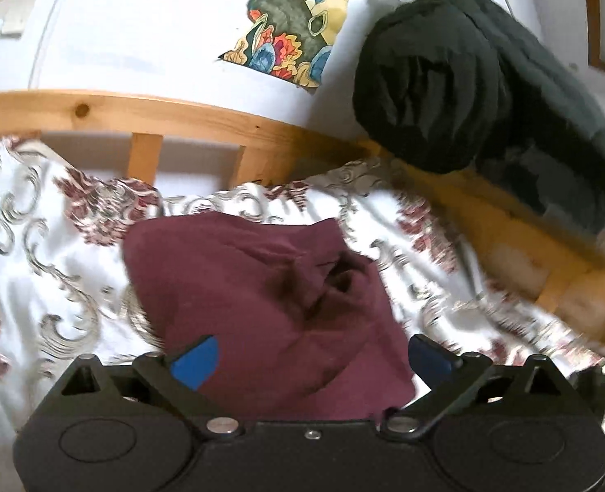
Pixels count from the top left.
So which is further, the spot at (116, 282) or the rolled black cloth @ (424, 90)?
The rolled black cloth @ (424, 90).
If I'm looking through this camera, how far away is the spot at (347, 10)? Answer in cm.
52.7 cm.
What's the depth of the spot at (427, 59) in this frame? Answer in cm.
33.1 cm.
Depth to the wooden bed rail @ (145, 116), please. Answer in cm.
35.9 cm.
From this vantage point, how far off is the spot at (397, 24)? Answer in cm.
35.7 cm.
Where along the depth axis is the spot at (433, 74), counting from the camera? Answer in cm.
34.0 cm.
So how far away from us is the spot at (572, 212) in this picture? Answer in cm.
36.9 cm.
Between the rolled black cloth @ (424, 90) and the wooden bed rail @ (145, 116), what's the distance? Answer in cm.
38.3 cm.
